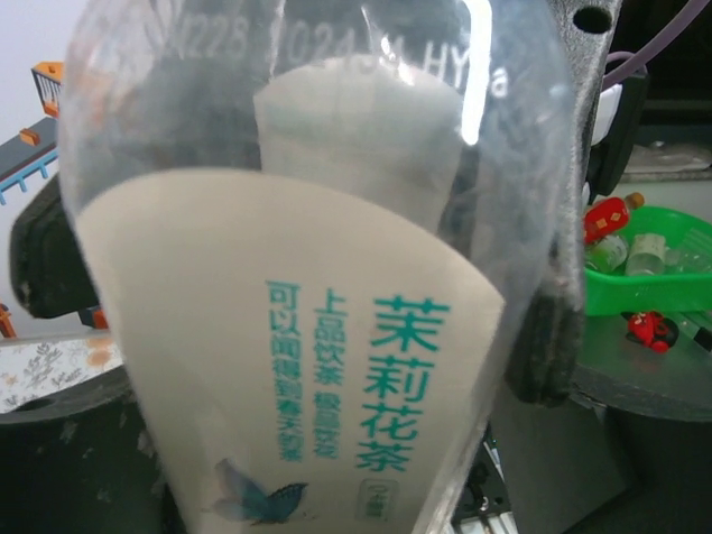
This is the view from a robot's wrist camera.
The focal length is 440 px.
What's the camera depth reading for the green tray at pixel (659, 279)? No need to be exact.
It's about 676 mm away.

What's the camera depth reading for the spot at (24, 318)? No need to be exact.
It's about 658 mm away.

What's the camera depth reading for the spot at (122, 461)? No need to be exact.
It's about 77 mm away.

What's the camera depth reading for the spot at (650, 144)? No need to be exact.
It's about 902 mm away.

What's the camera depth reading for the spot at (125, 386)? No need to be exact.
It's about 81 mm away.

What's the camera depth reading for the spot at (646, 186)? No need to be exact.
It's about 888 mm away.

